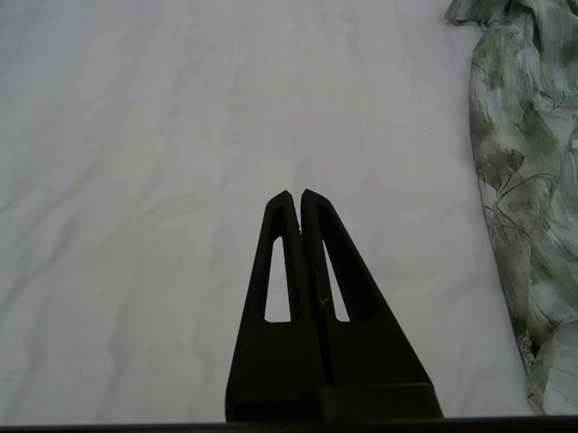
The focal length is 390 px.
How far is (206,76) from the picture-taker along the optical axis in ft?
1.446

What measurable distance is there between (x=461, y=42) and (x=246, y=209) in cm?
34.1

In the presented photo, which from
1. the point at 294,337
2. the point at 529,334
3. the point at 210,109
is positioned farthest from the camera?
the point at 210,109

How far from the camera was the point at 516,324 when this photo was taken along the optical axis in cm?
30.4

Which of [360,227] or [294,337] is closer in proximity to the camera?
[294,337]

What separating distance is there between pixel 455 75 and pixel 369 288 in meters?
0.435

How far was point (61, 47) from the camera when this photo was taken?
17.99 inches

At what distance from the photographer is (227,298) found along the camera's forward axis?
12.37 inches

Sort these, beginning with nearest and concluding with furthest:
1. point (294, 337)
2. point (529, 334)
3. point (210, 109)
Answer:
point (294, 337), point (529, 334), point (210, 109)

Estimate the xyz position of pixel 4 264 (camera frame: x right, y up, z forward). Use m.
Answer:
(-0.246, -0.041, 0.320)

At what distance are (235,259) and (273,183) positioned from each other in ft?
0.276

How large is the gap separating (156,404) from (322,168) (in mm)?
249

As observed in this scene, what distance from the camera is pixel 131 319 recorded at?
304mm

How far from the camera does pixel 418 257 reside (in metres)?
0.336

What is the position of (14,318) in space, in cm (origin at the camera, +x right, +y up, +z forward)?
(-22.3, -8.3, 30.0)

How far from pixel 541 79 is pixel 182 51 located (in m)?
0.399

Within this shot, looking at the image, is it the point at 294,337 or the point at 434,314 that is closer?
the point at 294,337

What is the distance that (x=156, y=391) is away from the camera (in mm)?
284

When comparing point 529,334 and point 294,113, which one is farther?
point 294,113

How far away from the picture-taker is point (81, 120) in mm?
402

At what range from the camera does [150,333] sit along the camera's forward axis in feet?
0.984

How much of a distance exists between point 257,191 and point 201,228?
6.3cm

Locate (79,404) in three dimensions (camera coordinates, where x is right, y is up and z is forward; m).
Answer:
(-0.156, -0.141, 0.278)
